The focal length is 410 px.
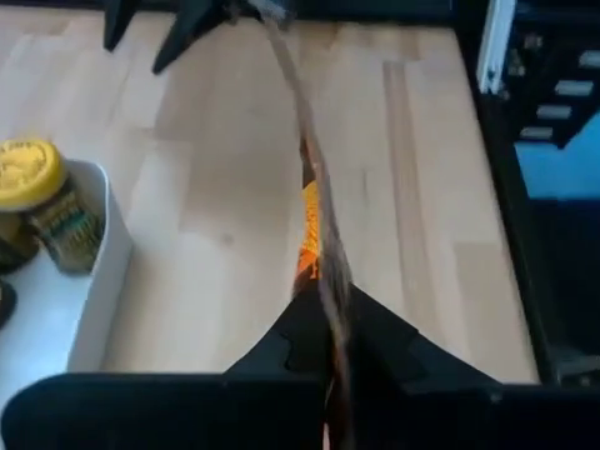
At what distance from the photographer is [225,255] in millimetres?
331

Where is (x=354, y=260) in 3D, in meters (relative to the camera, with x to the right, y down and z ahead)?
(0.044, 0.030, 0.337)

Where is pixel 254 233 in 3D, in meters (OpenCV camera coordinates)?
(-0.039, 0.007, 0.344)

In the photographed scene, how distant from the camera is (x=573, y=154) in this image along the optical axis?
494 mm

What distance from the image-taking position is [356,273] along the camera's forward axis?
33.1 cm

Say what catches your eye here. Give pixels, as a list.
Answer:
- packet (313, 238)

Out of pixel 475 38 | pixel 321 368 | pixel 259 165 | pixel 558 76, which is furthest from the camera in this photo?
pixel 558 76

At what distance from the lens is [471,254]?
0.347m

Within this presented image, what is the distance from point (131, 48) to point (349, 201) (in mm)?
313

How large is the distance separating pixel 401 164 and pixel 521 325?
0.171 meters

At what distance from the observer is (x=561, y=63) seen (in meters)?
0.512

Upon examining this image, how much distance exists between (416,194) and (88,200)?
0.897 ft

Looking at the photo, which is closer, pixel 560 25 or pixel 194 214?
pixel 194 214

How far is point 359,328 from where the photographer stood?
0.077 m

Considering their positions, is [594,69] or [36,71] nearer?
[36,71]

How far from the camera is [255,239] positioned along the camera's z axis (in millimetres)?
340

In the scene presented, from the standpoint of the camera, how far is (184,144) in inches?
15.29

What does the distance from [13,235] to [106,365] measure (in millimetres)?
119
